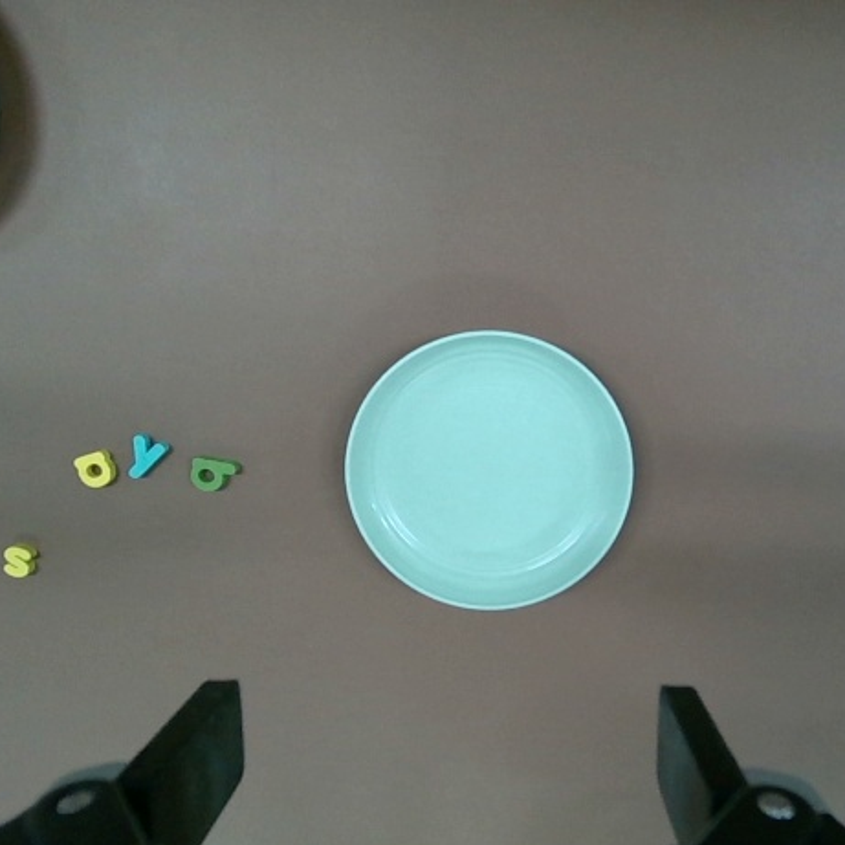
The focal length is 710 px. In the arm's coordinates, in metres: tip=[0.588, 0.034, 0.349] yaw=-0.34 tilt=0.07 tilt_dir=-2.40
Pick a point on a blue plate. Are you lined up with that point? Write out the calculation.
Blue plate: pixel (488, 466)
Spot straight below the gripper: (500, 438)
Error right in the image ≈ -0.009 m
Error up in the image ≈ -0.020 m
Image right, in the arm's axes = (cos(yaw), sin(yaw)) = (cos(-0.34), sin(-0.34)) = (0.943, -0.333)
Image up, in the arm's axes = (-sin(yaw), cos(yaw)) = (0.333, 0.943)
Move = error right × image right + error up × image up = -0.009 × (0.943, -0.333) + (-0.020) × (0.333, 0.943) = (-0.015, -0.016) m
Target = tip + move = (0.588, 0.034) + (-0.015, -0.016) = (0.573, 0.018) m
Distance to move = √((-0.015)² + (-0.016)²) = 0.022 m
Lined up (within 0.02 m)? 0.022 ≥ 0.02, so no
